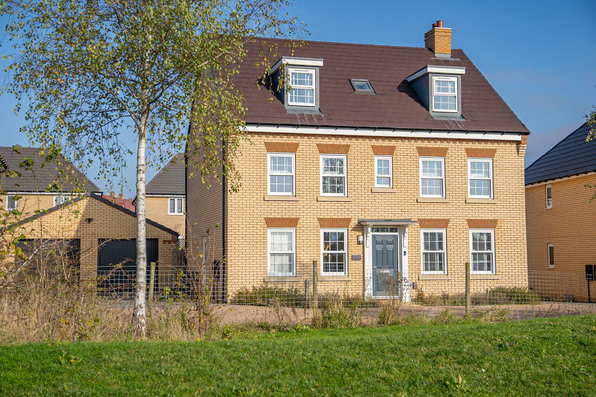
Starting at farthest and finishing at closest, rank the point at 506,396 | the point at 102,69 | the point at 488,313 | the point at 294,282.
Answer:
the point at 294,282
the point at 488,313
the point at 102,69
the point at 506,396

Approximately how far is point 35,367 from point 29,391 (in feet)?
2.40

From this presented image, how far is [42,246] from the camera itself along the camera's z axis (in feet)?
32.2

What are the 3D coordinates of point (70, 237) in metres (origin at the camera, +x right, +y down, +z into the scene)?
(-9.47, 1.62, 23.41)

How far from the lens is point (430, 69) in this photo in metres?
21.2

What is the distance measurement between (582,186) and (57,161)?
2278 centimetres

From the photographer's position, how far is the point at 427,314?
44.9ft

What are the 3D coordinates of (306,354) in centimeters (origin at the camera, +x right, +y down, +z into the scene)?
(12, 229, 829)

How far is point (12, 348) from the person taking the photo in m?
8.02

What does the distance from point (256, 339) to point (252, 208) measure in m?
9.31

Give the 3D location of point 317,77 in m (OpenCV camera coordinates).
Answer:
(0.71, -4.40, 20.52)

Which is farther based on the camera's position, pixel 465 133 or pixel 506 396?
pixel 465 133

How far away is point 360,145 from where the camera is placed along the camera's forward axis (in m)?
20.2

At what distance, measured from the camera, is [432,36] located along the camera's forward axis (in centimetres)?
2495

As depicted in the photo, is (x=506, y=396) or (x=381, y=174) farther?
(x=381, y=174)

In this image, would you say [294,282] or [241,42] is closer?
[241,42]

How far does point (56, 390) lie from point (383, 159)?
15499mm

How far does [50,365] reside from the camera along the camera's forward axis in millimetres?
7418

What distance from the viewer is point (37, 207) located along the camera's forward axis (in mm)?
32844

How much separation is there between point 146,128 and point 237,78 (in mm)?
10210

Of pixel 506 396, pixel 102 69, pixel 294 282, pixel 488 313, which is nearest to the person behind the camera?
pixel 506 396

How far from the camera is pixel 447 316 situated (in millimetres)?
12773

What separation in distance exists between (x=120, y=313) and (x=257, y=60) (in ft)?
43.7
